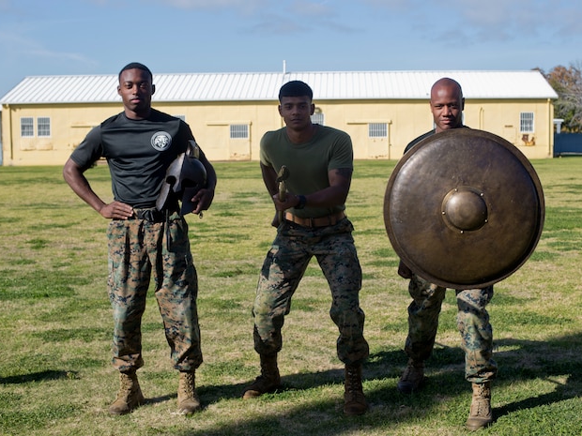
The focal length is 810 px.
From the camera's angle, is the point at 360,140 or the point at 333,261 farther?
the point at 360,140

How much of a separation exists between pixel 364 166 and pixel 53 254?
3023 centimetres

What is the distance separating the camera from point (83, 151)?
5159 millimetres

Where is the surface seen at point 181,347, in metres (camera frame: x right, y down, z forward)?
(-0.69, 0.82, 5.15)

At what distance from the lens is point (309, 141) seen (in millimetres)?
5206

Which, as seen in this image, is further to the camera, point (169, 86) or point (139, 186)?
point (169, 86)

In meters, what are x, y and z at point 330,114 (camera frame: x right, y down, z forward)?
(2.50, -6.48, 51.10)

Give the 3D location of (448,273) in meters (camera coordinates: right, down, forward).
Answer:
(0.85, 0.30, 4.38)

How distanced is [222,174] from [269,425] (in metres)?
30.5

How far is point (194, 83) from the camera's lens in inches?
2140

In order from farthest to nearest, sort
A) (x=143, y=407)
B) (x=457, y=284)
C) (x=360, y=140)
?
(x=360, y=140) → (x=143, y=407) → (x=457, y=284)

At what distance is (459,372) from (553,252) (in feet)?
20.1

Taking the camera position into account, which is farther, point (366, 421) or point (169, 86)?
point (169, 86)

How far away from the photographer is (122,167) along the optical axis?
16.8ft

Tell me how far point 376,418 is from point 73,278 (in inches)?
235

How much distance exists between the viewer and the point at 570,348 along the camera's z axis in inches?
250

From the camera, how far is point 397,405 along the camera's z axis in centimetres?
509

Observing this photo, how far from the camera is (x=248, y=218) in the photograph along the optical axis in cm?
1680

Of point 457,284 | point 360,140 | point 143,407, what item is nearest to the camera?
point 457,284

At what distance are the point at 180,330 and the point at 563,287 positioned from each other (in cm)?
524

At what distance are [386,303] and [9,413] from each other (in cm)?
416

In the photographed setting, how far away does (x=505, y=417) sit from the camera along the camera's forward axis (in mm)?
4792

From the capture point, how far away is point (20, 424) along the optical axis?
4.87 meters
